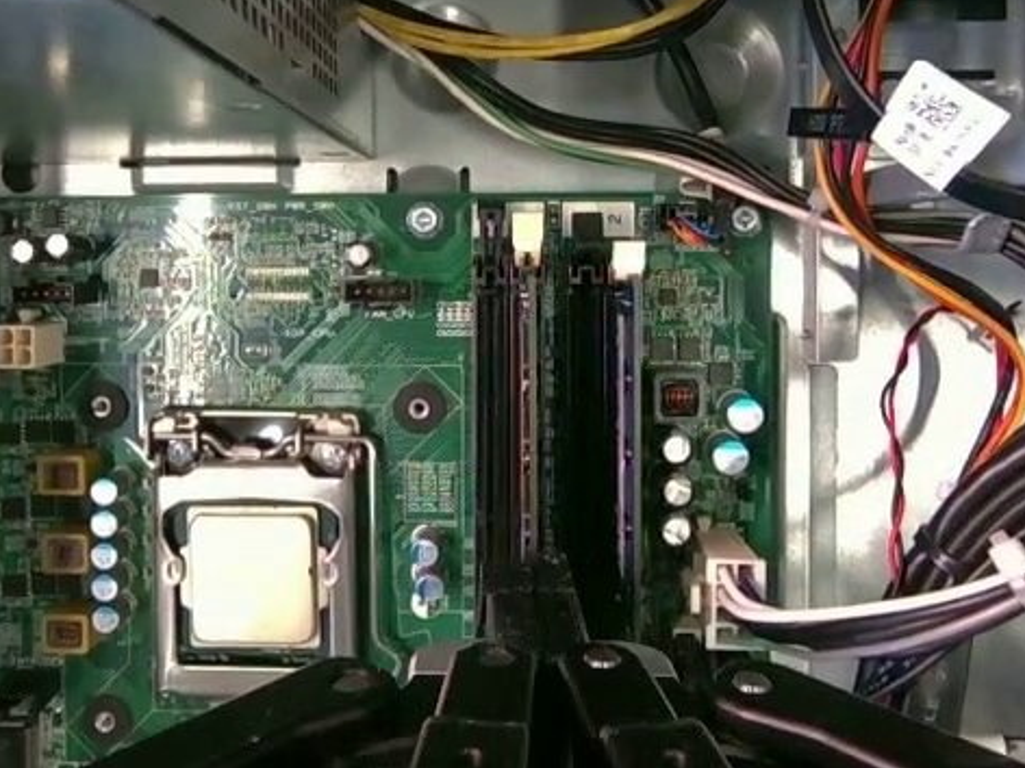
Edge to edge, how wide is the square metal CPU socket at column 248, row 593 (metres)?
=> 0.030 m
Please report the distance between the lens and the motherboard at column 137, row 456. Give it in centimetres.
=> 20.0 cm
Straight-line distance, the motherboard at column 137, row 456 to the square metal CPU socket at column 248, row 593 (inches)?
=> 1.6 in
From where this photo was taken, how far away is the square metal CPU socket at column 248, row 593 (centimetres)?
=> 19.3 cm
